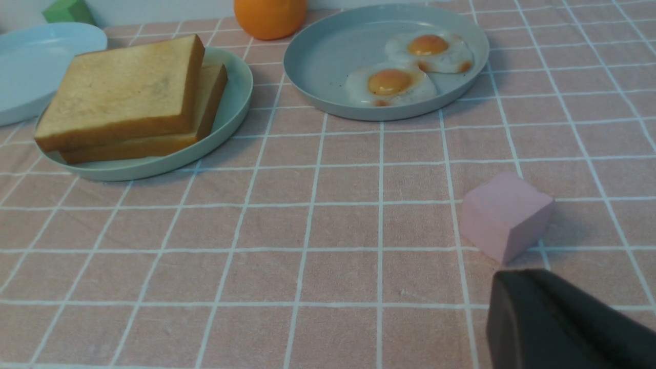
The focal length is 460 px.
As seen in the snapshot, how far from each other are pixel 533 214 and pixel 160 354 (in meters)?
0.216

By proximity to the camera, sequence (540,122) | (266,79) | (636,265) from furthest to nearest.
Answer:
(266,79)
(540,122)
(636,265)

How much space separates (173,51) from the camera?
1.329 ft

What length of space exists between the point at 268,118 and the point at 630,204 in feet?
0.912

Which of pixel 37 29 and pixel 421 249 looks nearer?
pixel 421 249

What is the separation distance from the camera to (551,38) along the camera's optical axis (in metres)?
0.451

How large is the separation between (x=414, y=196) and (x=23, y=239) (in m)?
0.277

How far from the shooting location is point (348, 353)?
0.802 feet

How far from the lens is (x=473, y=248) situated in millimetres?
283

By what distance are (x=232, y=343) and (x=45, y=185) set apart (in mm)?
226

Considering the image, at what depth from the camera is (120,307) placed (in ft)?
0.916

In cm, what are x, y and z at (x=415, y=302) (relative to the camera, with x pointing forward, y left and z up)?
(26.2, -4.4, -6.2)

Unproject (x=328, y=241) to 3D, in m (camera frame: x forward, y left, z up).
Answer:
(0.299, 0.006, -0.032)

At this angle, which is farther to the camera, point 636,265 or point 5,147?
point 5,147

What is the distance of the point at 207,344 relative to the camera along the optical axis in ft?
0.842

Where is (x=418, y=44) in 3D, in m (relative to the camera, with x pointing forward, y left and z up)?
(0.447, -0.077, 0.142)

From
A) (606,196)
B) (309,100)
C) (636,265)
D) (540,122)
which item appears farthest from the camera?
(309,100)

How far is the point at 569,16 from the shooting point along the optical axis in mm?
477

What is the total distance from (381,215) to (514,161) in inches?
4.21

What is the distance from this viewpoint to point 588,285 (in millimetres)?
258

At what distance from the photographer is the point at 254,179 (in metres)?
0.350

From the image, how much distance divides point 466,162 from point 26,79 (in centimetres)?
46.6

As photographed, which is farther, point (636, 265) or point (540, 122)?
point (540, 122)
